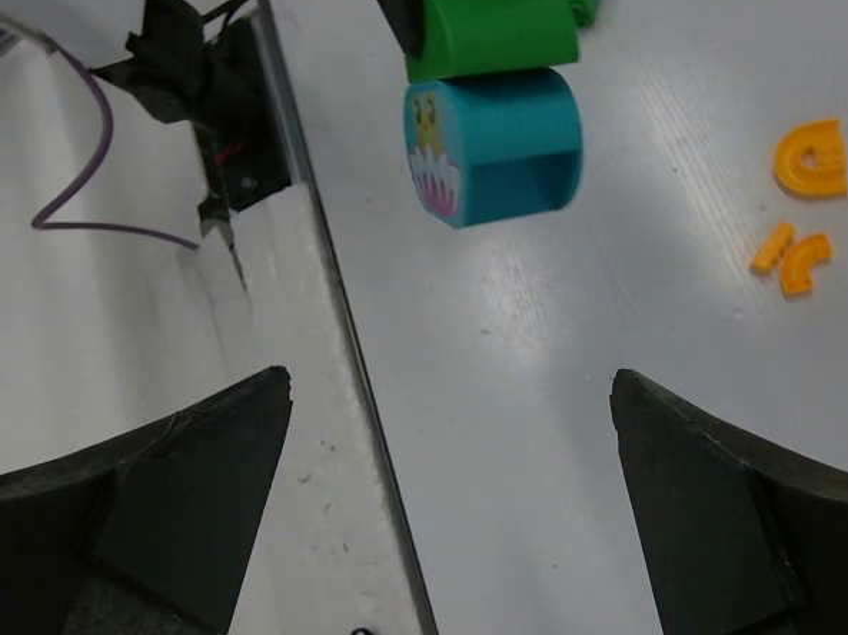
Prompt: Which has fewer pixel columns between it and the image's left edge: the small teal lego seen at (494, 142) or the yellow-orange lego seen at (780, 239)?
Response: the small teal lego

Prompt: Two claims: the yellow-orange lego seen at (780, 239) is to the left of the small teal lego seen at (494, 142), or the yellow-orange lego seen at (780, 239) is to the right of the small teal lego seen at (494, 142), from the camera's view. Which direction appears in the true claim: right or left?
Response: right

